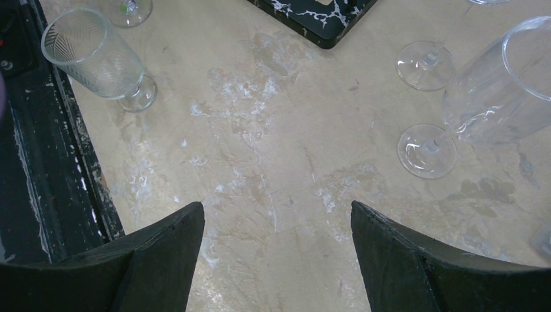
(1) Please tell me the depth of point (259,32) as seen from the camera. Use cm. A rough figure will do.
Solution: 40 centimeters
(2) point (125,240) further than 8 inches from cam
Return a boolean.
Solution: false
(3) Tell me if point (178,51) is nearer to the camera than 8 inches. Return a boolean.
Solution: false
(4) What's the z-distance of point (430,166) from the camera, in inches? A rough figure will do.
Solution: 13 inches
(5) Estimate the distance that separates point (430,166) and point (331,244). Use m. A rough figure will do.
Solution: 0.15 meters
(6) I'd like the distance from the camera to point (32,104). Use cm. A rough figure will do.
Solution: 39 centimeters
